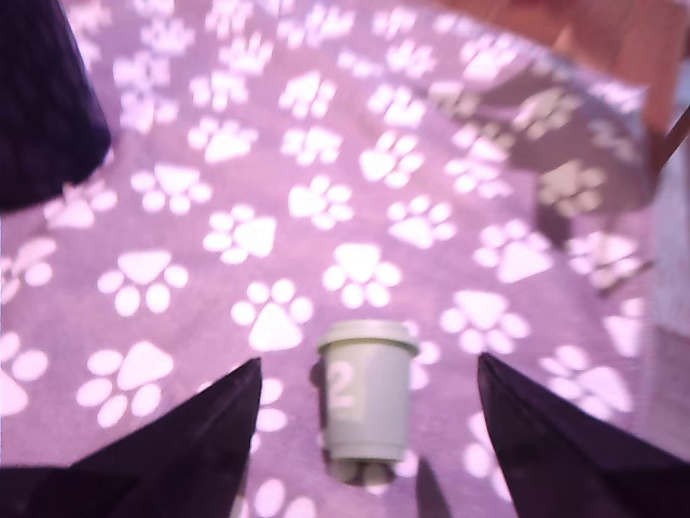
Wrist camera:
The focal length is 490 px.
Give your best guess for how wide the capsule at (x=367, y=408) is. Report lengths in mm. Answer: roughly 24mm
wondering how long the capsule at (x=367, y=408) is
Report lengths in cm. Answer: roughly 3.7cm
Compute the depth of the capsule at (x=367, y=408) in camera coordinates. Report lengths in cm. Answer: roughly 13.3cm
